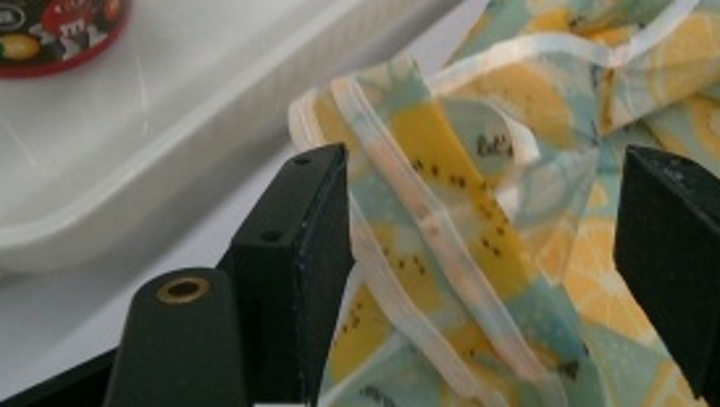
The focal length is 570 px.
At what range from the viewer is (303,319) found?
0.255ft

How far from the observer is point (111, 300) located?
165mm

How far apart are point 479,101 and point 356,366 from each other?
3.06 inches

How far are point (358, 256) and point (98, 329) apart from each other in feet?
0.250

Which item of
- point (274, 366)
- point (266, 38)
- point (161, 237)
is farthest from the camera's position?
point (266, 38)

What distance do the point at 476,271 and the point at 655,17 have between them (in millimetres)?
139

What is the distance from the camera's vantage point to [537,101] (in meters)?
0.153

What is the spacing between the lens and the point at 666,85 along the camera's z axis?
7.81 inches

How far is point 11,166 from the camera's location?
0.173 meters

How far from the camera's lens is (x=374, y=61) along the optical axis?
0.213m

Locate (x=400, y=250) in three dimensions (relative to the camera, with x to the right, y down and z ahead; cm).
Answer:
(1.0, 1.1, 13.2)

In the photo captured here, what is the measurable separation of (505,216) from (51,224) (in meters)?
0.099

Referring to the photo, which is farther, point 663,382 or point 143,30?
point 143,30

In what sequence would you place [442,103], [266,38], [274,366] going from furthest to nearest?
[266,38]
[442,103]
[274,366]

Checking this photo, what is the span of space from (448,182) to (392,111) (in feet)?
0.065

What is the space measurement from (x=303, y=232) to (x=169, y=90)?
0.431 feet

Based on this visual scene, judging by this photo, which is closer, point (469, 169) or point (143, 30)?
point (469, 169)

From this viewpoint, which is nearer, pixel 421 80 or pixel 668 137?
pixel 421 80

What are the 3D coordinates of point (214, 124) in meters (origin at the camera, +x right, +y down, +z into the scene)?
(-0.038, -0.021, 0.157)

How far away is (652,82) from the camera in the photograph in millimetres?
198

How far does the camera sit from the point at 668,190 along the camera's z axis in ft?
0.268

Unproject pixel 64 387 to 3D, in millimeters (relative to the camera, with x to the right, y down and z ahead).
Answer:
(-33, 21, 70)

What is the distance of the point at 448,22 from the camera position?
22.9 centimetres
